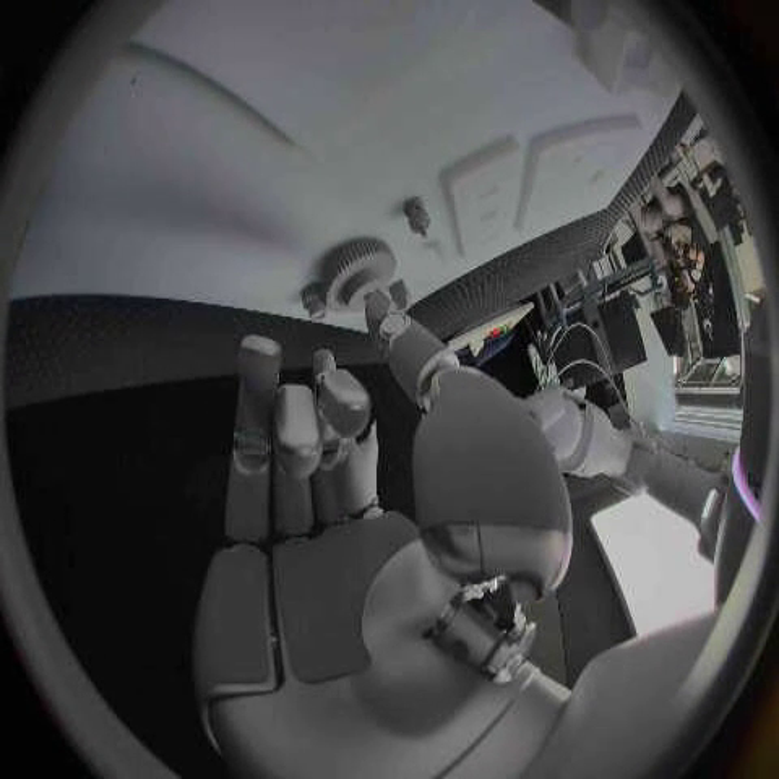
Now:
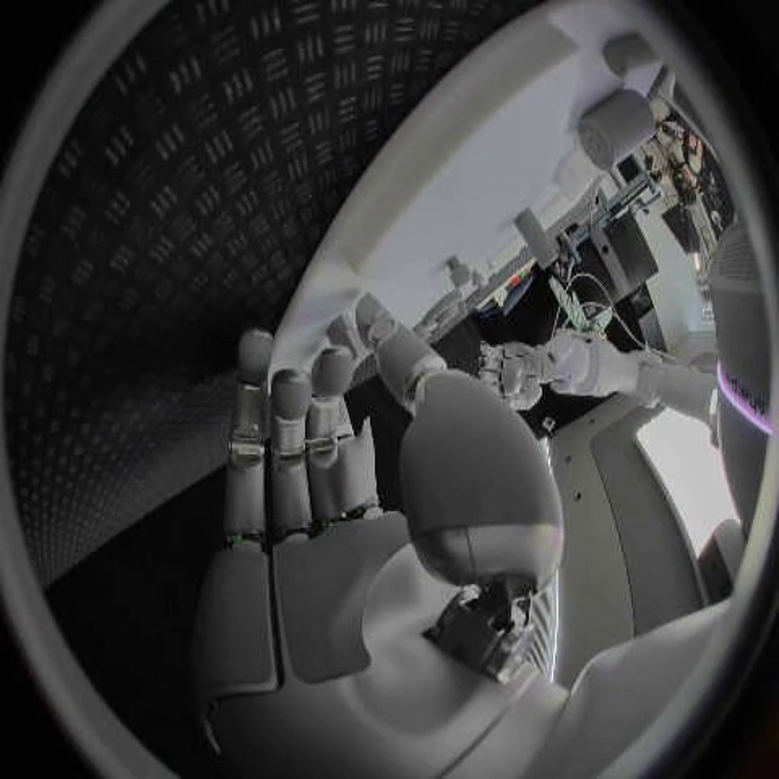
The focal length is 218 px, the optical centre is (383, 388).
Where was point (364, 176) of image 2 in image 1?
out of view
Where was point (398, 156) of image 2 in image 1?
out of view
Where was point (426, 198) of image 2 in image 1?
out of view
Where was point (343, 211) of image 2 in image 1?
out of view
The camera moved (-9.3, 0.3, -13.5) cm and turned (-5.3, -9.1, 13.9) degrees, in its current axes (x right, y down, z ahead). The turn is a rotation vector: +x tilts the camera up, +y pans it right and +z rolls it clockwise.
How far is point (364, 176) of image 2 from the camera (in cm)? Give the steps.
Same point in image 1: out of view, so can't triangulate
Estimated depth ~ 6.3 cm
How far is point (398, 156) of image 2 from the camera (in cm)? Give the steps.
Same point in image 1: out of view, so can't triangulate
Estimated depth ~ 5.5 cm
